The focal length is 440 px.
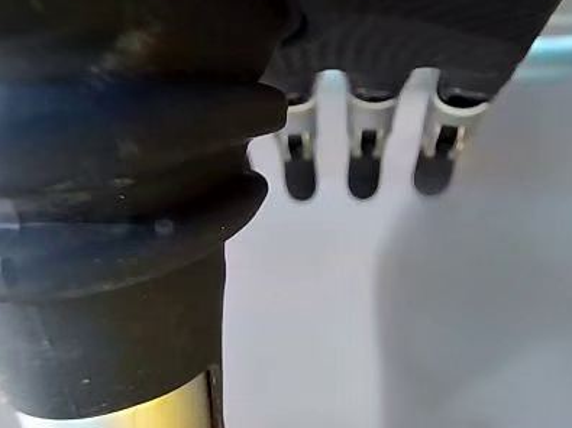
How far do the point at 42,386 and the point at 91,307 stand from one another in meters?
0.018

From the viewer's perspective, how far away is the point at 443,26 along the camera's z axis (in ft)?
0.263

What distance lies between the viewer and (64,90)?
0.165 feet

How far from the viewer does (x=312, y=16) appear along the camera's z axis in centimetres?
7.2

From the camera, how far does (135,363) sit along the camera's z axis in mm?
70

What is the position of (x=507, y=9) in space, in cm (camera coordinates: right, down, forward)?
(3.8, -3.5, 7.6)

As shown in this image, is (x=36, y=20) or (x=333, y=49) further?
(x=333, y=49)

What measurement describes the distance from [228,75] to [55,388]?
54mm

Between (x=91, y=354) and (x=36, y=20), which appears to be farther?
(x=91, y=354)

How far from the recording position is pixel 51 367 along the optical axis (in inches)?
2.64

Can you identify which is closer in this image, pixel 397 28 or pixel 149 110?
pixel 149 110

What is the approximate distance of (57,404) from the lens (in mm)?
70

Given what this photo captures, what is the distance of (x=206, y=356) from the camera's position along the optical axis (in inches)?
3.06

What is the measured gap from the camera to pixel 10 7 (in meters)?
0.043

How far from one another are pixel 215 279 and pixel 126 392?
0.076 ft

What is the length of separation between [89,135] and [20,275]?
0.021m

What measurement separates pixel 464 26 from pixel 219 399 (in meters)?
0.084

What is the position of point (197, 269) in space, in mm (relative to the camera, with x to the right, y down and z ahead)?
(-14, 9, 70)

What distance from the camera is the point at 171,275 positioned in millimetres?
65

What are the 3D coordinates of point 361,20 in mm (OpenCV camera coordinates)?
(13, -33, 77)
